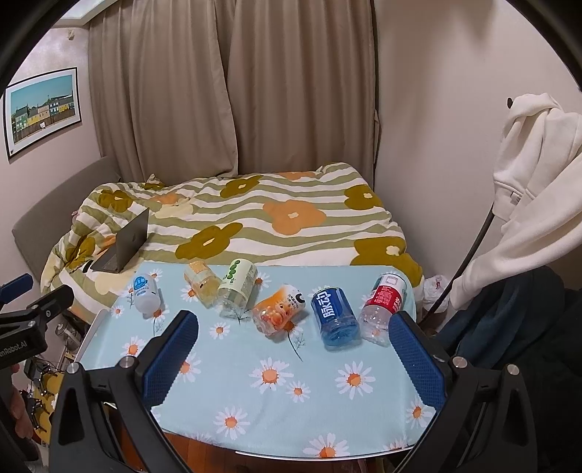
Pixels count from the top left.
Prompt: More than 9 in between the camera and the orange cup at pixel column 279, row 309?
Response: yes

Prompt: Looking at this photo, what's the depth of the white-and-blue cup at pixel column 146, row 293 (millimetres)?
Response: It's roughly 387 mm from the lens.

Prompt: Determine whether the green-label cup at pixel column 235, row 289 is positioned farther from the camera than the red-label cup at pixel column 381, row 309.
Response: yes

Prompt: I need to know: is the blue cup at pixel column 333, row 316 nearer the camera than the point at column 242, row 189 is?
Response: yes

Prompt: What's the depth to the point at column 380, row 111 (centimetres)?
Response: I'd say 125.0 cm.

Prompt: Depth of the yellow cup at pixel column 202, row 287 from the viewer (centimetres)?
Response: About 41.1 cm.

